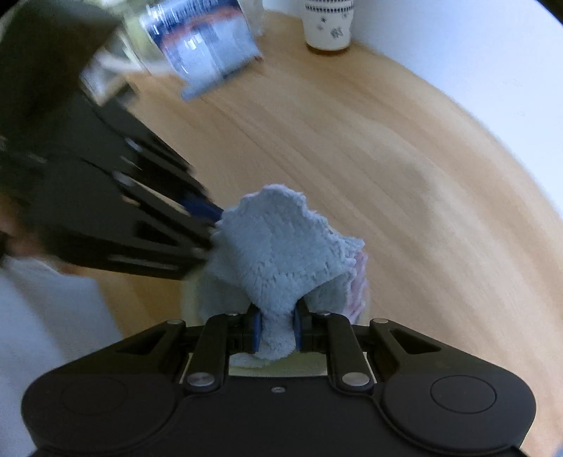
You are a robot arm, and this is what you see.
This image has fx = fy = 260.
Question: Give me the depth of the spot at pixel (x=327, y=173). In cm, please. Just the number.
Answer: 23.1

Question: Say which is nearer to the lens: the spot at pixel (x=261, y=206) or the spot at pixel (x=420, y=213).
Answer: spot at pixel (x=261, y=206)

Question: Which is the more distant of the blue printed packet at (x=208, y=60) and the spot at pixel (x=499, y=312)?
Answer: blue printed packet at (x=208, y=60)

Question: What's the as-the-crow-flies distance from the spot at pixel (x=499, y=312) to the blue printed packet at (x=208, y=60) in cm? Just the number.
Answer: 43.7

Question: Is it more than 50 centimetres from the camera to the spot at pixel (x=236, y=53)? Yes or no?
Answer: No.

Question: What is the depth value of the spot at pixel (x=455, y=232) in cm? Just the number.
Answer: 19.7

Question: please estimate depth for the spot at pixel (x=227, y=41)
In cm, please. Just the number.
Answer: 26.8

